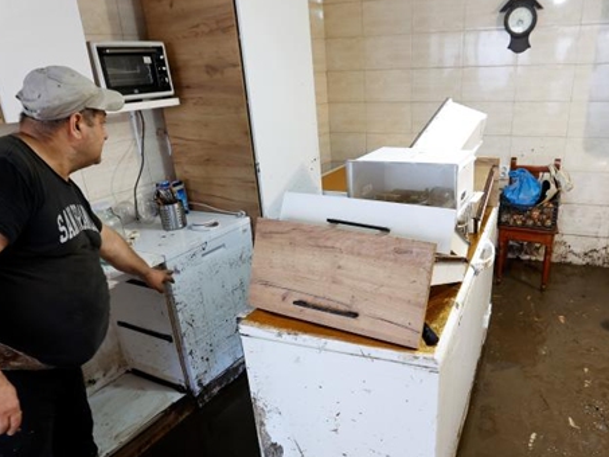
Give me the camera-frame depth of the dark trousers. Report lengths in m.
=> About 1.55 m.
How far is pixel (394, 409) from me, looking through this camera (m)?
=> Its depth is about 1.63 m.
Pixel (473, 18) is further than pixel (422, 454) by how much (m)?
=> Around 1.85 m deeper.
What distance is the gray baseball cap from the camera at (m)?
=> 1.44 m from the camera.
